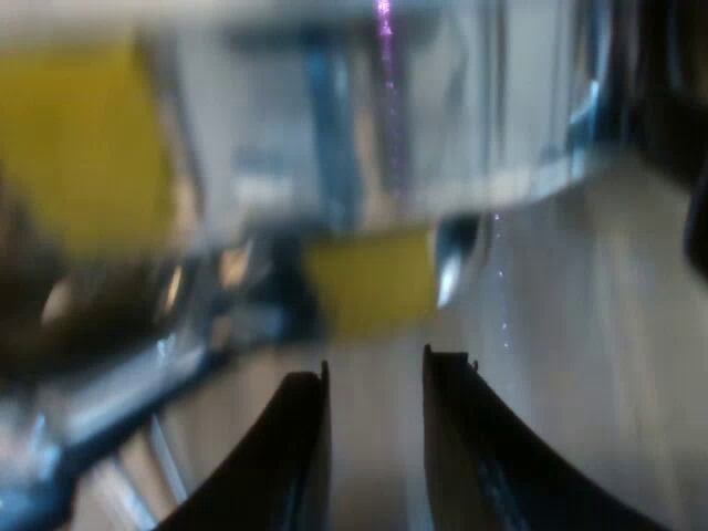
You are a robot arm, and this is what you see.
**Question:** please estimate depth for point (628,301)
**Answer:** 212 mm from the camera.

